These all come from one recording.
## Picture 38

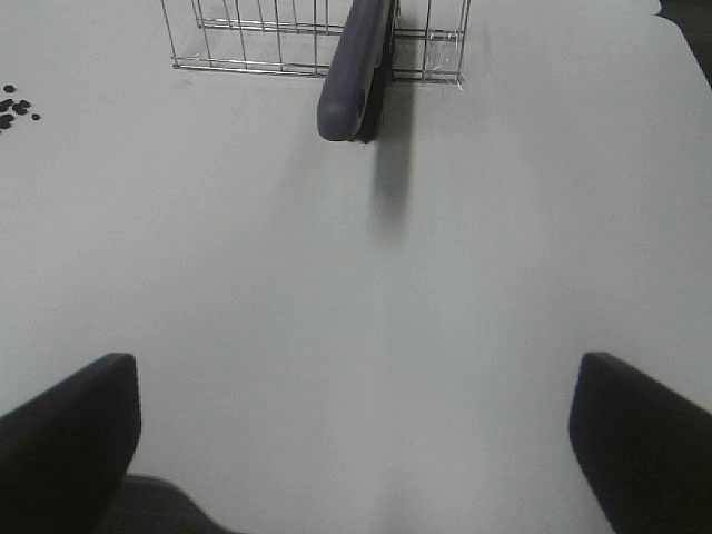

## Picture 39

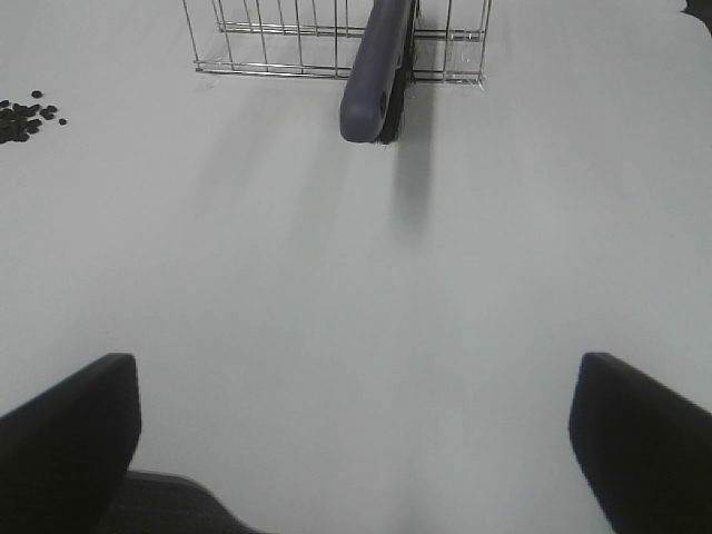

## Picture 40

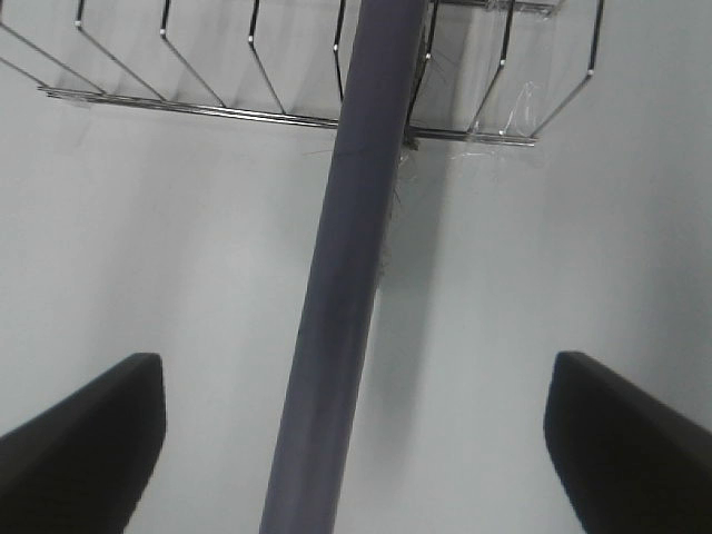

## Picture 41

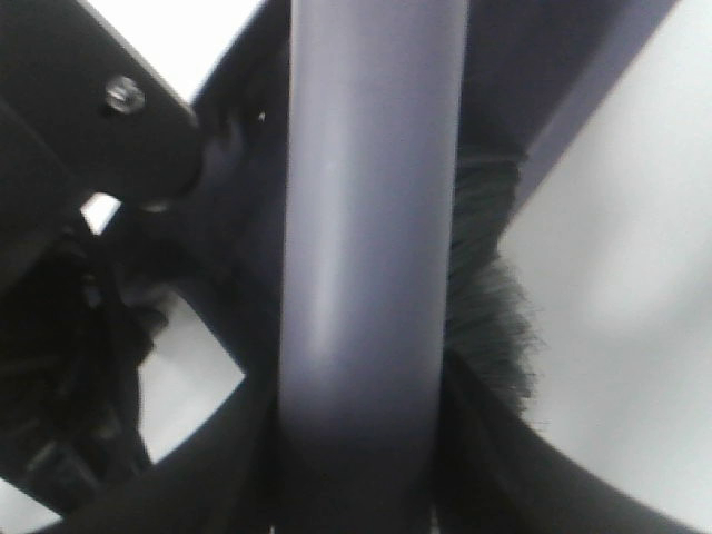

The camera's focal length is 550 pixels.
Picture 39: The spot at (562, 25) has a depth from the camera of 62.7 cm.
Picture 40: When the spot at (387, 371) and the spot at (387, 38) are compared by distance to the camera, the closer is the spot at (387, 38).
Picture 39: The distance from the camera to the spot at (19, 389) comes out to 36.4 cm.
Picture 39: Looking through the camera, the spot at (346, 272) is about 41.9 cm away.
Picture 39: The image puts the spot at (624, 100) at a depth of 54.3 cm.
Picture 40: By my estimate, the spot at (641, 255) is 33.6 cm from the camera.
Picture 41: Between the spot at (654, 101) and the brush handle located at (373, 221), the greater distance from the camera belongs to the spot at (654, 101).
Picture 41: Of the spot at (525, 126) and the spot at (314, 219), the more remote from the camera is the spot at (525, 126).
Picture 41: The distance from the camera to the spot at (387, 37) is 8.8 cm.
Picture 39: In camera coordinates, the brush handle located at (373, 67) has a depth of 35.4 cm.
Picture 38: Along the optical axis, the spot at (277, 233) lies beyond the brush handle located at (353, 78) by 9.2 cm.
